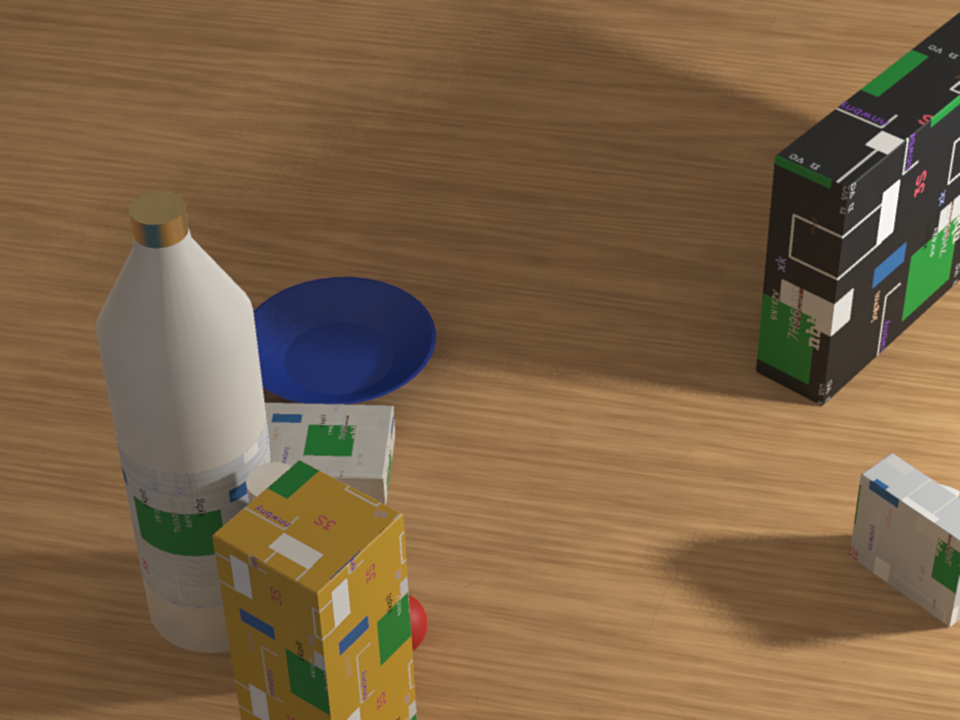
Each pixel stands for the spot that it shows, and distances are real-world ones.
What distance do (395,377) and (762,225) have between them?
0.333 meters

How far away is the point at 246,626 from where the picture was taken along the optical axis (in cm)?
107.7

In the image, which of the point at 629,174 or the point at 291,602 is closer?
the point at 291,602

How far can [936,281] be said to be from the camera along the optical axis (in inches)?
58.69

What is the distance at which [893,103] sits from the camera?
1.372 m

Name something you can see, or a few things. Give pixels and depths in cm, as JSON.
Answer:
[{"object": "bottle", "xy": [181, 413], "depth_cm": 113.7}]

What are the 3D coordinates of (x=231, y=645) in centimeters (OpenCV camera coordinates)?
(-13.3, 15.3, 109.9)

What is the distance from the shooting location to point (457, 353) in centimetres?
147.7

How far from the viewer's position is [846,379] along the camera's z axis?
143.8 centimetres

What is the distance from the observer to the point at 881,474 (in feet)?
4.163

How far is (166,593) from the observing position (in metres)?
1.243

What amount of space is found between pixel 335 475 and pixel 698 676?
0.274m

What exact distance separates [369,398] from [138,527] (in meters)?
0.239

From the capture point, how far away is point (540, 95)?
1725mm

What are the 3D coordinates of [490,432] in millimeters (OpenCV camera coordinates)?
(7, 50, 1414)

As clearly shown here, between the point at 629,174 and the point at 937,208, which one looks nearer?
the point at 937,208

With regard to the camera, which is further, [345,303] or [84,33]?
[84,33]

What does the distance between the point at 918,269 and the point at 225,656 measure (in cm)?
56.2
